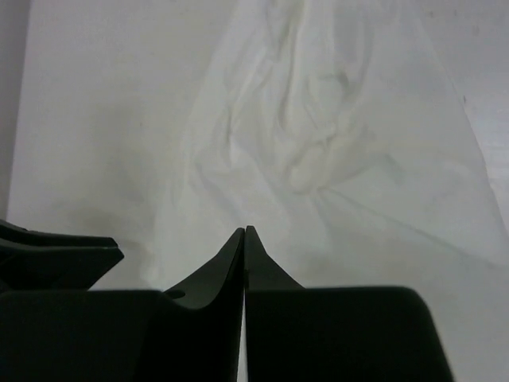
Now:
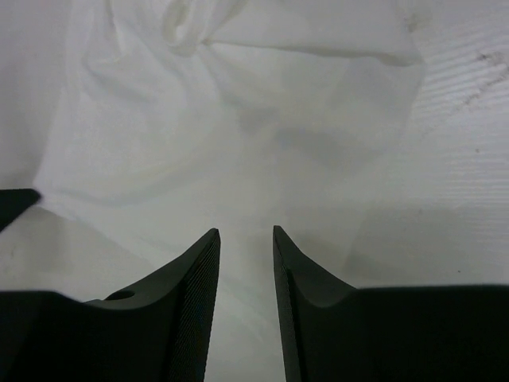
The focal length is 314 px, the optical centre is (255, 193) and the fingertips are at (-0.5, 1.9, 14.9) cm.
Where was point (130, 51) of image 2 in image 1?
[241, 166]
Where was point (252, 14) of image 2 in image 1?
[366, 182]
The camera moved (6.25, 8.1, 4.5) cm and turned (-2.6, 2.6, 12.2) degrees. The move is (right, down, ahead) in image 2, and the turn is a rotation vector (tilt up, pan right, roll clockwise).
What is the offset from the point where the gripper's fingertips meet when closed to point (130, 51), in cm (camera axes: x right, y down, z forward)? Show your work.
Match in image 1: (241, 166)
Lens distortion: small
Corrected for the turn = (241, 166) rotated by (2.6, -2.6, -12.2) degrees = (220, 157)
Disparity in y = 157 - 51 = 106 px
Pixels from centre = 157 - 193 = -36 px
Depth = (focal length * move down - pixels from centre * move ahead) / disparity = (314 * 8.1 - (-36) * 4.5) / 106 = (2543.4 - (-162)) / 106 = 2705.4 / 106 = 25.5 cm
Right of the camera ~ -10.3 cm
Down from the camera ~ -11.7 cm
Offset = (right, down, depth) - fingertips = (-10.3, -11.7, 25.5) - (-0.5, 1.9, 14.9) = (-9.8, -13.6, 10.6) cm
If I closed now, would that point be between the fingertips? no
